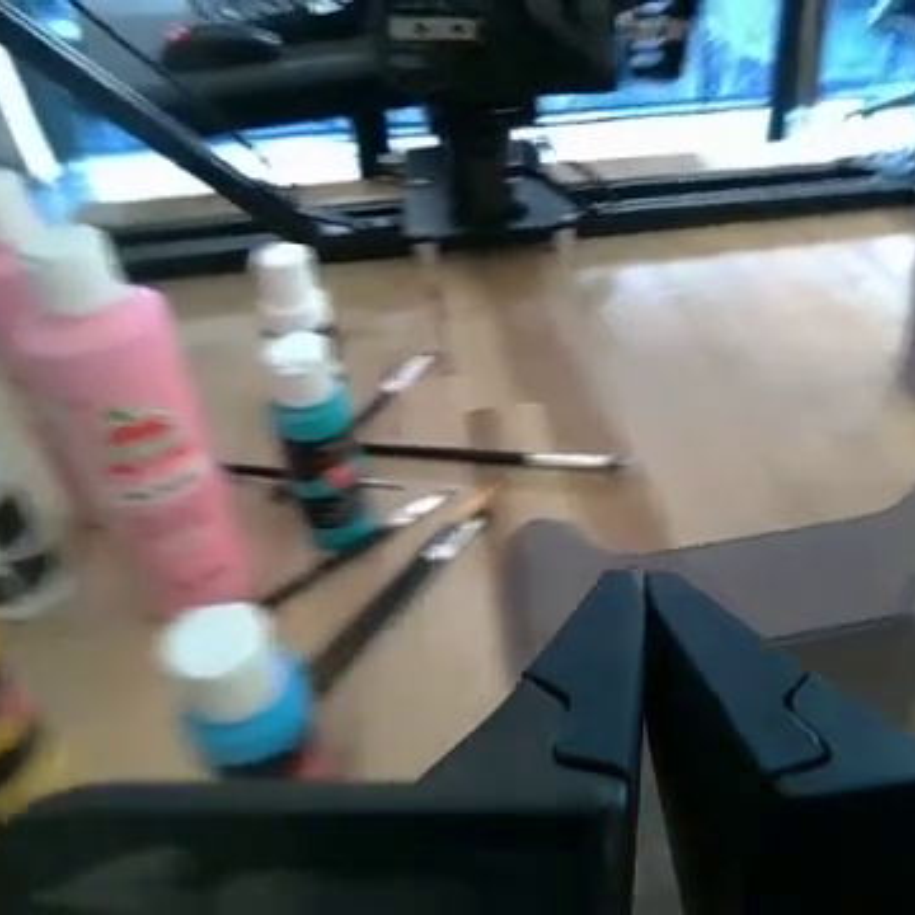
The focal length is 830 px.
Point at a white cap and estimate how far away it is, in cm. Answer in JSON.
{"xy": [219, 657], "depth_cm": 21.5}
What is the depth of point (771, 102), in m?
2.530
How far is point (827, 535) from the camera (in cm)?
31.5
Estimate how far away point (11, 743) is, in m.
0.276
